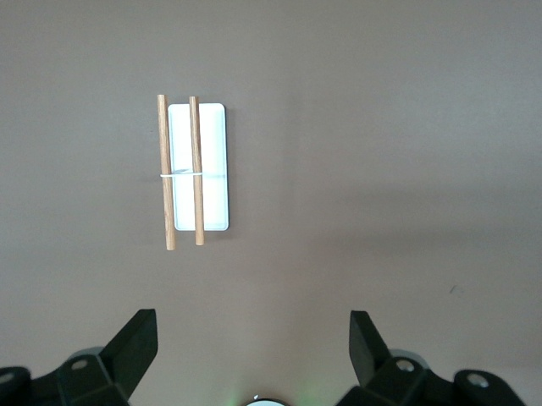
alignment offset from the gripper's centerline to the rack near (196, 169): Left by 12 cm, then up by 9 cm.
fingers to the rack near (196, 169) forward along the gripper's axis: 41 cm.
